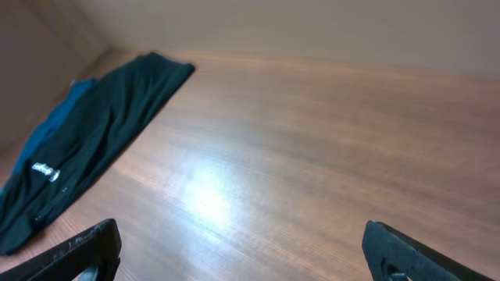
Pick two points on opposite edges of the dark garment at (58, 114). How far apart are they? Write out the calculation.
Physical size ≈ 30.2 cm
Edges: (15, 164), (90, 79)
Size in the image = √((90 − 15)² + (164 − 79)²) = 113 px
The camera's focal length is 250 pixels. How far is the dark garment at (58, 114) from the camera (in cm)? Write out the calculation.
Distance from the camera = focal length × physical size ÷ size in the image = 250 × 30.2 ÷ 113 = 66.8 cm
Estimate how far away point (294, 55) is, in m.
0.551
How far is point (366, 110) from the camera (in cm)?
42.9
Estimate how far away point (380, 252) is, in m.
0.085
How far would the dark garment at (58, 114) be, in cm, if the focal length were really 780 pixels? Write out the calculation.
Distance from the camera = focal length × physical size ÷ size in the image = 780 × 30.2 ÷ 113 = 208.5 cm
